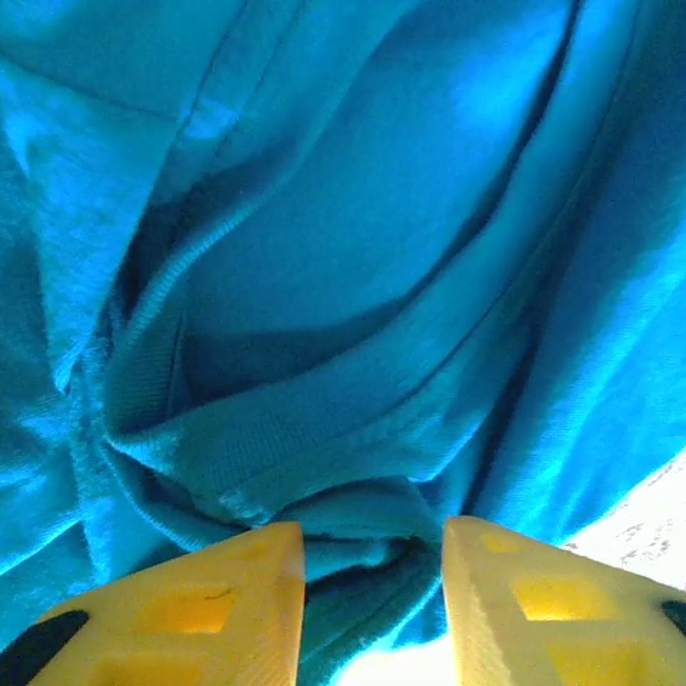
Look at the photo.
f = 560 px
Q: To aim at the cloth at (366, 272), where should the TCP go, across and up or down? Answer in a sentence.
A: For a straight-on approach to the cloth, shift the end effector 0.001 meters left and 0.035 meters up.
Q: Still short of the cloth after the jaws advance 0.02 meters straight ahead? Write 1 for yes and 0 for no.
A: 1
